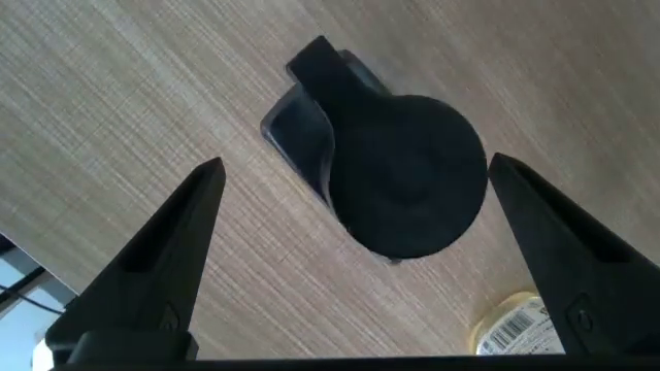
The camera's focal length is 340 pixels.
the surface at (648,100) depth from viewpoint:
0.213 m
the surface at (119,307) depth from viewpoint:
0.066 m
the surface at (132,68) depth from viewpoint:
0.178 m
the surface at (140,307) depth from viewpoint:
0.066 m
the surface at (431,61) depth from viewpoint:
0.194 m
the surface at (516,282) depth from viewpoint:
0.217 m
